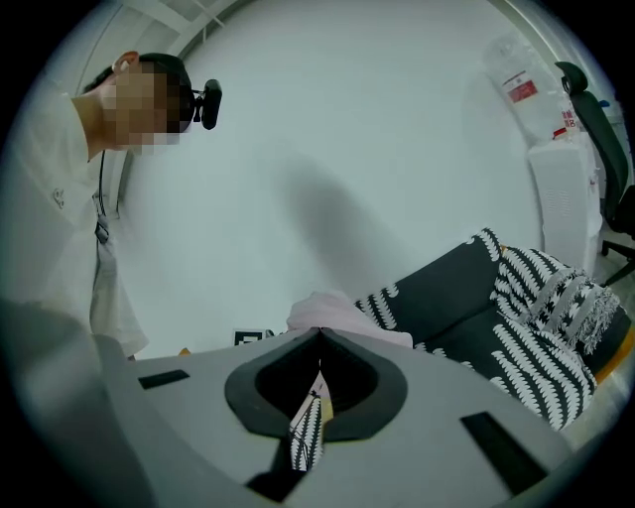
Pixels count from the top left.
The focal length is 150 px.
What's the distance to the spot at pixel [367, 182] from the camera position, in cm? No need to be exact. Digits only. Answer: 52
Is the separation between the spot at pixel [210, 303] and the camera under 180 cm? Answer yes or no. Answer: yes
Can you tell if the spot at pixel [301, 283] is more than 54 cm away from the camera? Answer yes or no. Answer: yes
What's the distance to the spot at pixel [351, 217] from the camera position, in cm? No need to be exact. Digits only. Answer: 57
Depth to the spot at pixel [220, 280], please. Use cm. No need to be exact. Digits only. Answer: 82
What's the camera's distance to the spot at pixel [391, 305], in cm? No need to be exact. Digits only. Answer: 58
